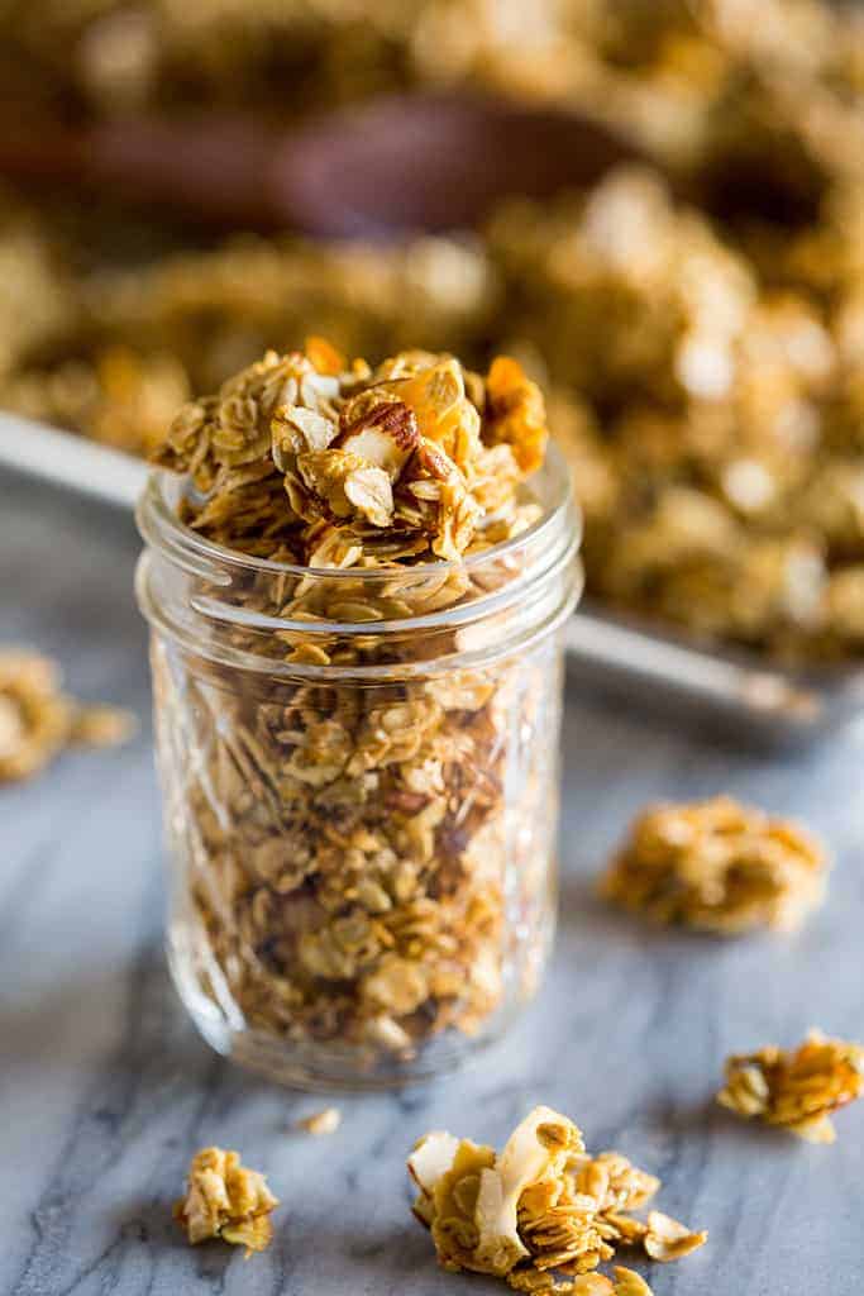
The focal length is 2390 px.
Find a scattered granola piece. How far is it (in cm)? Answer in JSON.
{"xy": [716, 867], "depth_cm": 40.2}
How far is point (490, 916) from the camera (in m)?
0.361
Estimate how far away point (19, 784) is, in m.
0.433
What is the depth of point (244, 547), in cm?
34.3
